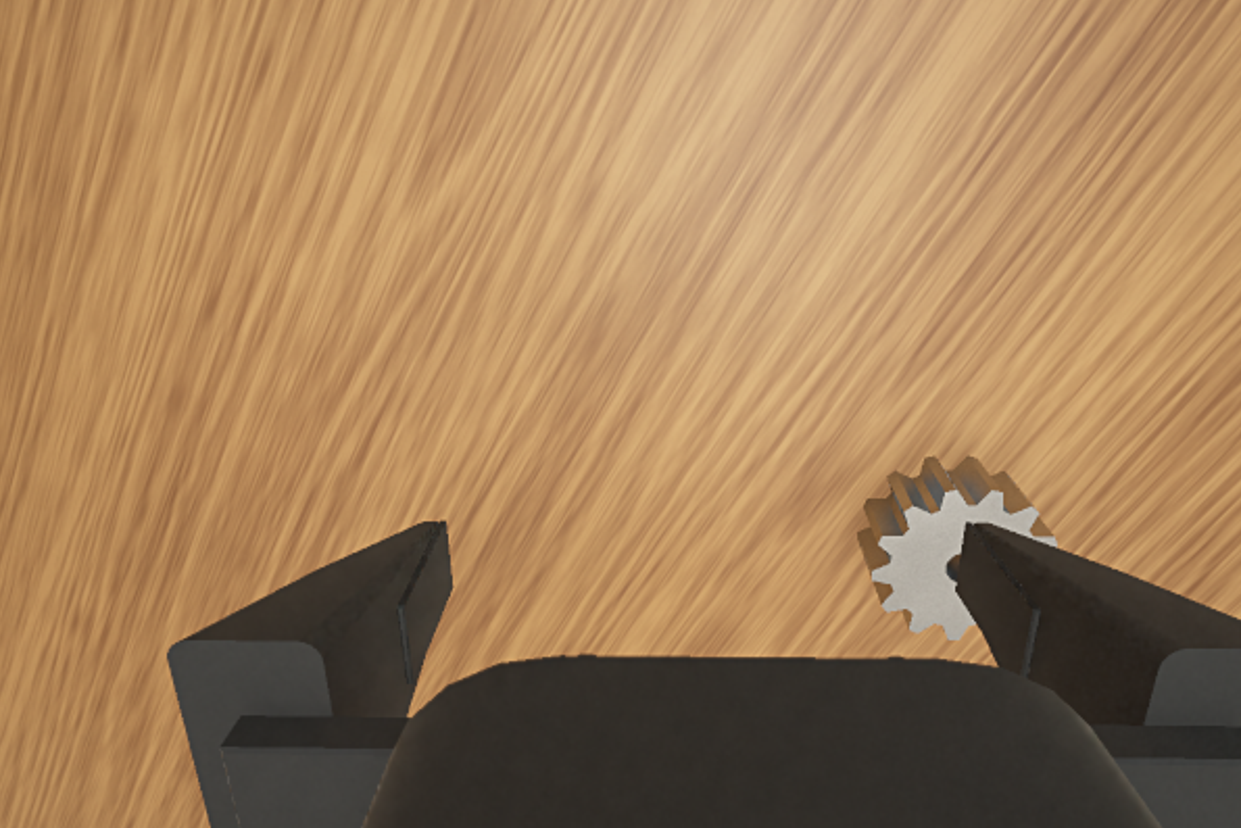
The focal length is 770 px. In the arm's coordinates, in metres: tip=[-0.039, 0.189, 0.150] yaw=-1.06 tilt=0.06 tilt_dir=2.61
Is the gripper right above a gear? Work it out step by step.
Gear: pixel (937, 537)
Where the gripper would land: (699, 384)
Offset right in the picture ≈ 0.068 m
Offset up in the picture ≈ -0.037 m
Picture right, in the arm's axes = (cos(yaw), sin(yaw)) = (cos(-1.06), sin(-1.06)) = (0.489, -0.872)
Picture up, in the arm's axes = (-sin(yaw), cos(yaw)) = (0.872, 0.489)
Move = offset right × picture right + offset up × picture up = 0.068 × (0.489, -0.872) + (-0.037) × (0.872, 0.489) = (0.001, -0.077) m
Target = tip + move = (-0.039, 0.189) + (0.001, -0.077) = (-0.038, 0.112) m
Distance to move = √(0.001² + (-0.077)²) = 0.077 m
Lined up (within 0.02 m)? 0.077 ≥ 0.02, so no
